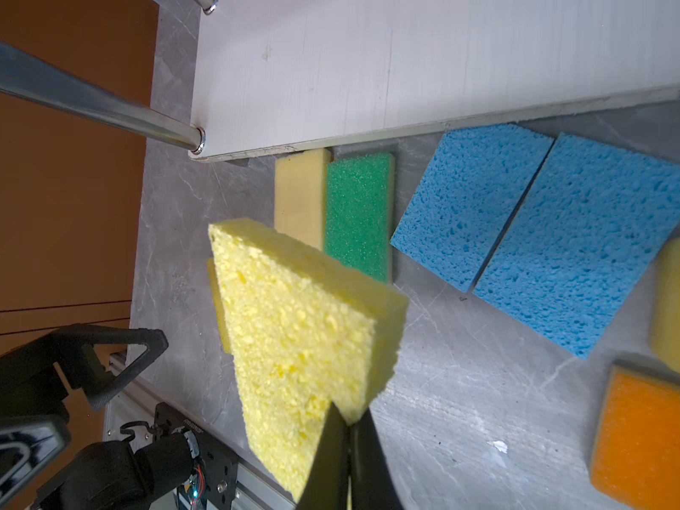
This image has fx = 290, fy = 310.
depth at the spot at (424, 295): 25.2 centimetres
depth reading for the spot at (519, 466): 21.0 centimetres
the spot at (352, 375) or the spot at (118, 414) farther away: The spot at (118, 414)
depth at the spot at (229, 215): 41.3 centimetres
the spot at (502, 381) vs the spot at (134, 255) closest: The spot at (502, 381)
3D distance between the spot at (229, 215) and the spot at (352, 375): 38.2 centimetres
